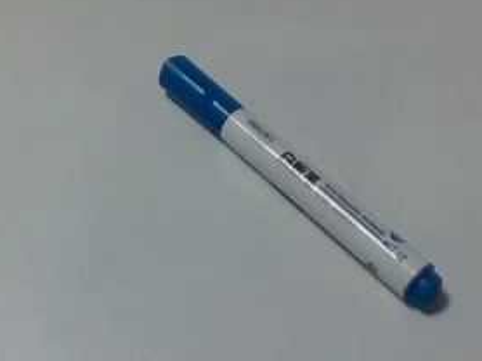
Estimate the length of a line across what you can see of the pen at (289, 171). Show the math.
Physical size ≈ 14.0 cm
Endpoints: (164, 62), (439, 301)
Size in pixels = √((439 − 164)² + (301 − 62)²) = 364 px
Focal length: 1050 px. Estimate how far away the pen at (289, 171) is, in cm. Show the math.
Distance from the camera = focal length × physical size / size in pixels = 1050 × 14.0 / 364 = 40.4 cm
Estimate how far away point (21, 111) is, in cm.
41.5
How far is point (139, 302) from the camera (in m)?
0.372
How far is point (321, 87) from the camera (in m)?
0.424
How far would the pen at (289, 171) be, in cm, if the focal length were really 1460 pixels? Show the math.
Distance from the camera = focal length × physical size / size in pixels = 1460 × 14.0 / 364 = 56.2 cm
